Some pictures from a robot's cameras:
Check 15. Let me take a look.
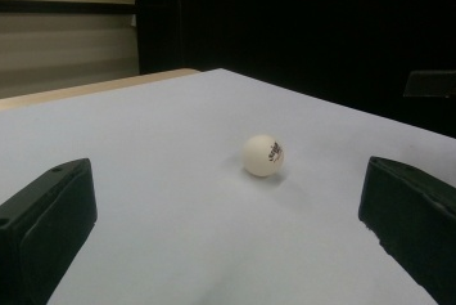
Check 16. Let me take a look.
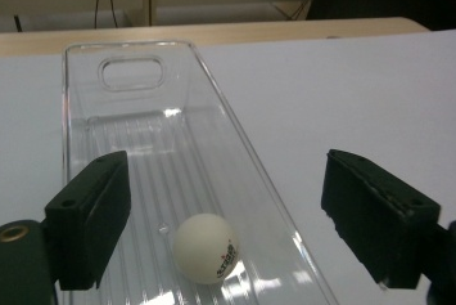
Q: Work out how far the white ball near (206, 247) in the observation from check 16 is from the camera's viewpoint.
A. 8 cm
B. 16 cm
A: B
